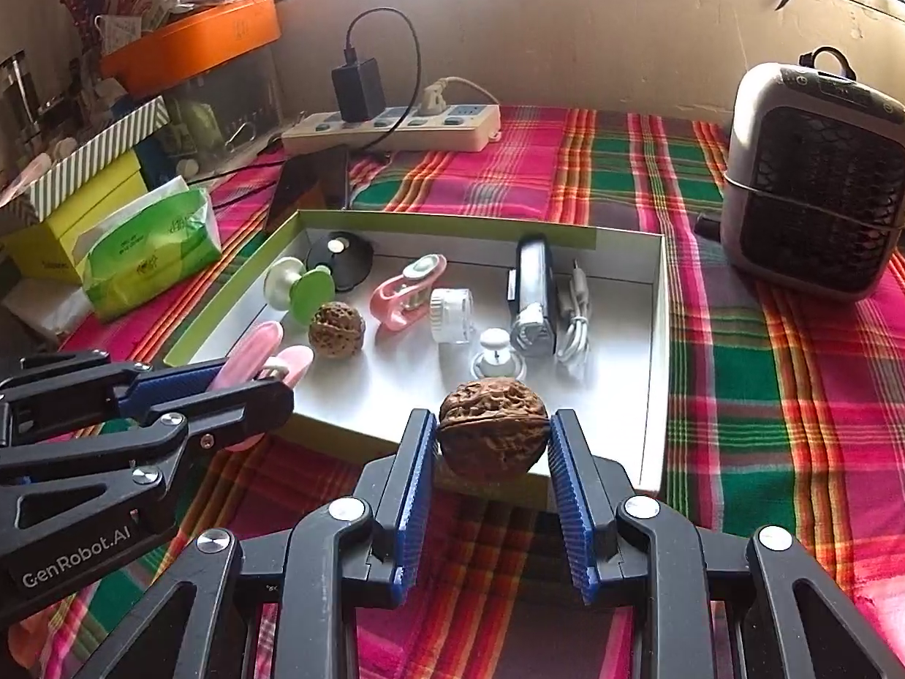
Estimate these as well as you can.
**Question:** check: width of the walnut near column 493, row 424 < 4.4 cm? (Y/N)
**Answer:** Y.

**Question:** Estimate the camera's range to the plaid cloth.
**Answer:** It's 16.3 cm away.

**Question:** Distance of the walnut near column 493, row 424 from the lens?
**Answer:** Estimated at 10.9 cm.

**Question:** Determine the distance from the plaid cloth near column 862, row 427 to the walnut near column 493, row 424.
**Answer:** Somewhere around 19.9 cm.

